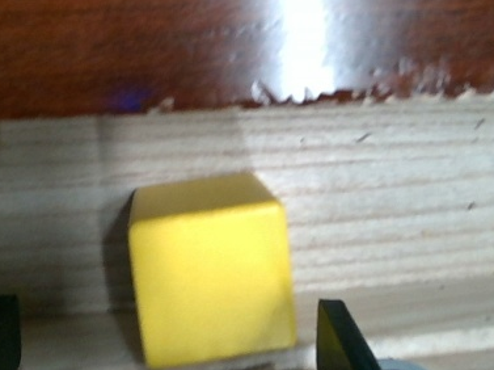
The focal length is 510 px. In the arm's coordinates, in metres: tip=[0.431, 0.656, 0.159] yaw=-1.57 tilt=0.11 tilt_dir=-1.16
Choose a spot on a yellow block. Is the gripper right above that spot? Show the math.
Yellow block: at (210, 256)
Where the gripper would land: (173, 311)
Error right in the image ≈ 0.012 m
Error up in the image ≈ 0.020 m
Image right, in the arm's axes = (cos(yaw), sin(yaw)) = (cos(-1.57), sin(-1.57)) = (0.001, -1.000)
Image up, in the arm's axes = (-sin(yaw), cos(yaw)) = (1.000, 0.001)
Move = error right · image right + error up · image up = 0.012 · (0.001, -1.000) + 0.020 · (1.000, 0.001) = (0.020, -0.012) m
Goal = tip + move = (0.431, 0.656) + (0.020, -0.012) = (0.451, 0.644) m
Distance to move = √(0.020² + (-0.012)²) = 0.023 m
Lined up (within 0.02 m)? 0.023 ≥ 0.02, so no
